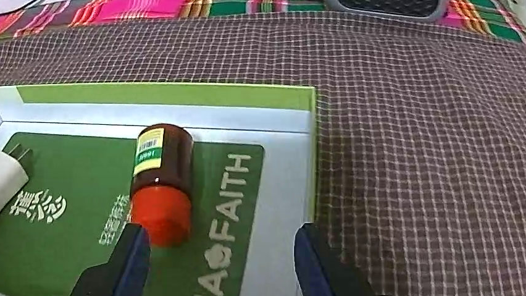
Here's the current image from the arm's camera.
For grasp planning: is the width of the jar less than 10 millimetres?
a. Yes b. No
b
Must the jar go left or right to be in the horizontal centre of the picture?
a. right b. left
a
